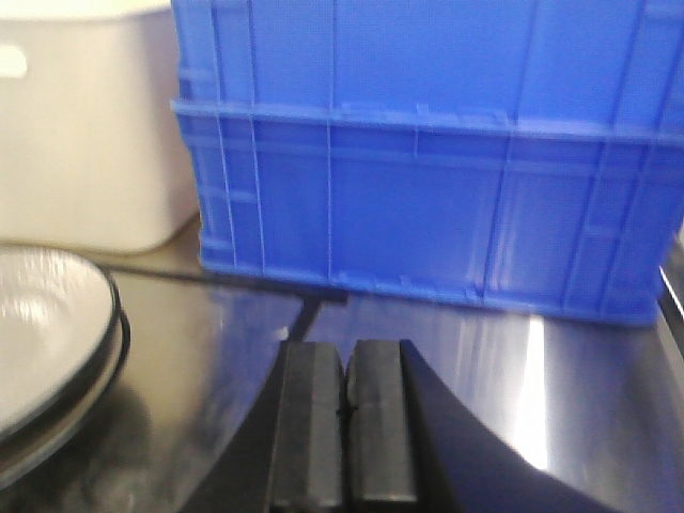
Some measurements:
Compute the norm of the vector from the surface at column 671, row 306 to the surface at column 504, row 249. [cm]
About 15.8 cm.
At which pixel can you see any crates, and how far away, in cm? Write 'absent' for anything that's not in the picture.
column 428, row 159, 41.6 cm
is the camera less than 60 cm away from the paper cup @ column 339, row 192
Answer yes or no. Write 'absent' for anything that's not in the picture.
absent
